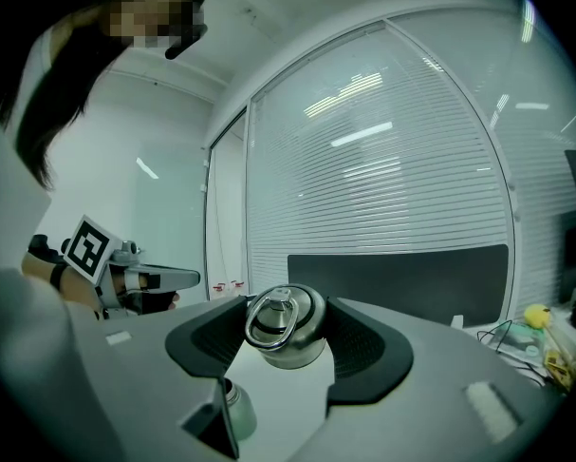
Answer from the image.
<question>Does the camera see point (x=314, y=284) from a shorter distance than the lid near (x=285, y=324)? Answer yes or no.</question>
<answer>no</answer>
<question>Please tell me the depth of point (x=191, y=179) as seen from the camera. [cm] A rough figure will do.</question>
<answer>approximately 145 cm</answer>
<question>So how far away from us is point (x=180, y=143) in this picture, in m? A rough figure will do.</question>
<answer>approximately 1.32 m</answer>
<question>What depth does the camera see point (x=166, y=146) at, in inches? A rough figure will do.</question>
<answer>approximately 47 in</answer>
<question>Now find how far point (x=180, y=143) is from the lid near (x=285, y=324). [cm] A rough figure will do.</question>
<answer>approximately 211 cm</answer>
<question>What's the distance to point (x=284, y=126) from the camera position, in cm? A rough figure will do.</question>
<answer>approximately 75 cm</answer>
